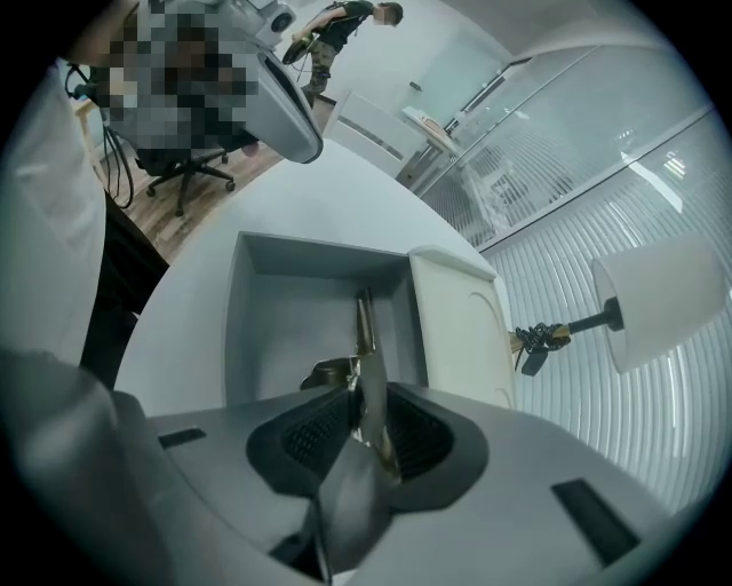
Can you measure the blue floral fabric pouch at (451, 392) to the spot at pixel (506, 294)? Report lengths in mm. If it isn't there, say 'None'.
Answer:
None
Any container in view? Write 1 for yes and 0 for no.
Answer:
1
